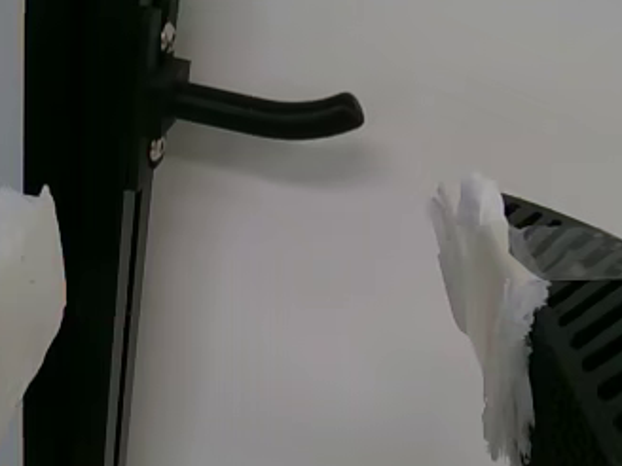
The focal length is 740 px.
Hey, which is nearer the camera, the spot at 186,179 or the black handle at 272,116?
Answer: The black handle at 272,116.
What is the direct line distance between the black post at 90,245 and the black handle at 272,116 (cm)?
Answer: 9.3 centimeters.
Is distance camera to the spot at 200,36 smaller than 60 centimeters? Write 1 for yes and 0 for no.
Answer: 1
